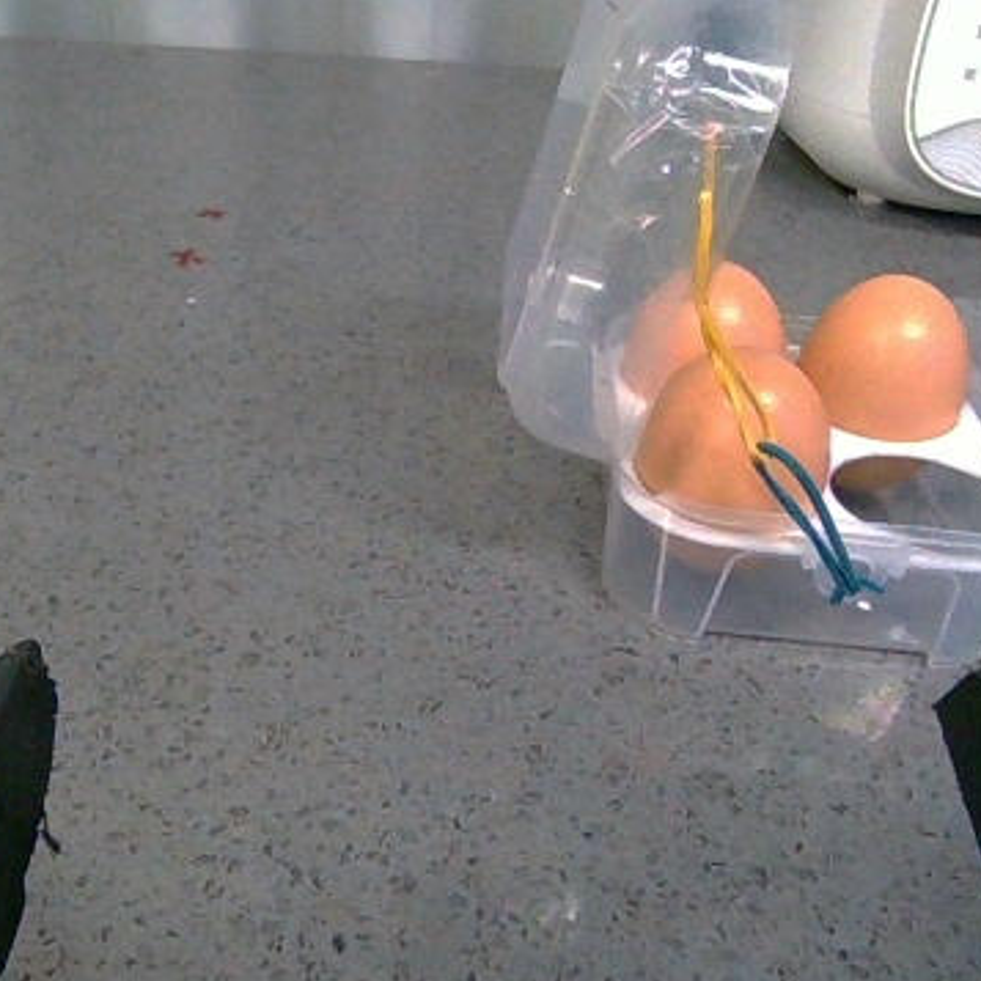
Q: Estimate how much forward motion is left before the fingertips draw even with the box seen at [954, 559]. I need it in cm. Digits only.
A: 10.9
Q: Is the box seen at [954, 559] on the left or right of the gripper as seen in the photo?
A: right
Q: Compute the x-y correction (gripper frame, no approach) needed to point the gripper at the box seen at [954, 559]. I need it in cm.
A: right 10.7, down 6.4
